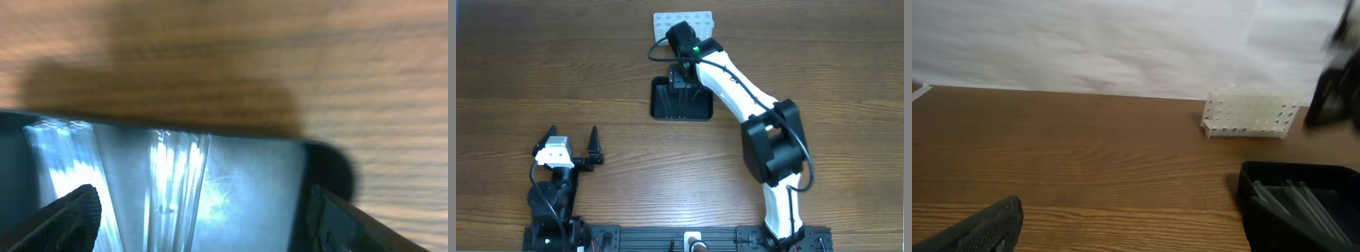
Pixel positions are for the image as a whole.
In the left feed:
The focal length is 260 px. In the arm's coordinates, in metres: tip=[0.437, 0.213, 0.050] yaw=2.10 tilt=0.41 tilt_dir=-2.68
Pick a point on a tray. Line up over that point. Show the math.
Tray: pixel (1, 175)
Where the gripper would land: (209, 149)
Gap right in the image ~ -0.125 m
Gap up in the image ~ -0.012 m
Image right, in the arm's axes = (cos(yaw), sin(yaw)) = (cos(2.10), sin(2.10)) = (-0.505, 0.863)
Image up, in the arm's axes = (-sin(yaw), cos(yaw)) = (-0.863, -0.505)
Move = gap right * image right + gap up * image up = -0.125 * (-0.505, 0.863) + (-0.012) * (-0.863, -0.505) = (0.073, -0.102) m
Target = tip + move = (0.437, 0.213) + (0.073, -0.102) = (0.510, 0.111) m
Distance to move = sqrt(0.073**2 + (-0.102)**2) = 0.125 m
Lined up to begin with (within 0.02 m)? 0.125 >= 0.02, so no
